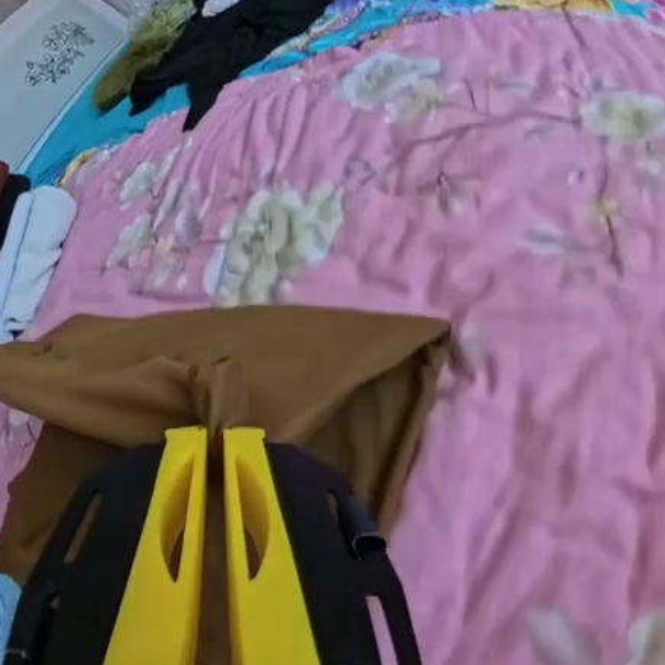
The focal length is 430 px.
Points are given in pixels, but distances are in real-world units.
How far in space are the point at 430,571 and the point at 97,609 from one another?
197mm

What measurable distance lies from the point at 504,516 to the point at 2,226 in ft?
2.66

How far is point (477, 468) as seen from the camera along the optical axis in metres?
0.23

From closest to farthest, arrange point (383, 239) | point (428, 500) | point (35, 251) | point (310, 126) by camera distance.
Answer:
point (428, 500)
point (383, 239)
point (310, 126)
point (35, 251)

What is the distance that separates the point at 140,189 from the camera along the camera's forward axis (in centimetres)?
63.2

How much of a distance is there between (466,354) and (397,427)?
6.7 cm

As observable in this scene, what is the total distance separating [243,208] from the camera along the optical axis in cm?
47.5

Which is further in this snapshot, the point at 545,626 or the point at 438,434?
the point at 438,434

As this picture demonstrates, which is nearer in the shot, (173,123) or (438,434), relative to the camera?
(438,434)

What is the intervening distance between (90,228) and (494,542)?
732 mm

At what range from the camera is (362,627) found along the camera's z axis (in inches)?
2.42

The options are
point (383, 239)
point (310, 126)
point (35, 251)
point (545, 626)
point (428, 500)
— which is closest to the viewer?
point (545, 626)

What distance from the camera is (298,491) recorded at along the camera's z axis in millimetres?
91

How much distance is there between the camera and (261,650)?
0.05m

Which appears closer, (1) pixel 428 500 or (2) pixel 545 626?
(2) pixel 545 626

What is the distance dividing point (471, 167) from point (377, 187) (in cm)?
8.6

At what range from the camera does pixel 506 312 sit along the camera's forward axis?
0.28m

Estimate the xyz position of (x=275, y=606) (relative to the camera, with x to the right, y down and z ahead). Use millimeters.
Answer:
(-8, 46, 62)

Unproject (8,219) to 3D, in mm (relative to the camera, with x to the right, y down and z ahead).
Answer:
(-543, -232, 602)

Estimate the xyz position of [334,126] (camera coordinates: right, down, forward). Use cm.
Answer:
(1.3, -23.0, 46.9)

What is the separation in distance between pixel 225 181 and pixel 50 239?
0.39 meters

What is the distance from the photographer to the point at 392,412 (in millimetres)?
259

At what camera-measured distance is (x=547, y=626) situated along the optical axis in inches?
6.87
